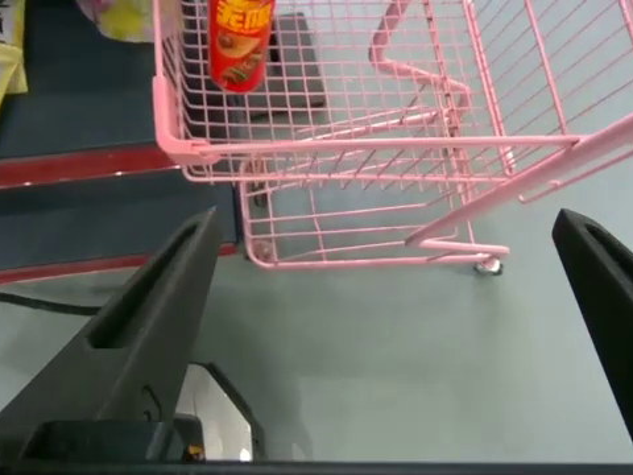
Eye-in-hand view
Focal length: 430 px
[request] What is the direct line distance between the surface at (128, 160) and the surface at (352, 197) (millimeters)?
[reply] The direct distance between the surface at (128, 160) and the surface at (352, 197) works out to 580 mm.
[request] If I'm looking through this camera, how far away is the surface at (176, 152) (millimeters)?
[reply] In this image, the depth of the surface at (176, 152) is roughly 386 mm.
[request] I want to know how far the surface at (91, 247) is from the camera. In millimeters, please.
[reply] Along the camera's viewing axis, the surface at (91, 247) is 1002 mm out.
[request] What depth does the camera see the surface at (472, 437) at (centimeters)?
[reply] From the viewpoint of this photo, the surface at (472, 437) is 100.3 cm away.
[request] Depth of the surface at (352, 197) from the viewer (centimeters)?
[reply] The distance between the lens and the surface at (352, 197) is 110.4 cm.
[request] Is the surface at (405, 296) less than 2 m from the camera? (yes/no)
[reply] yes
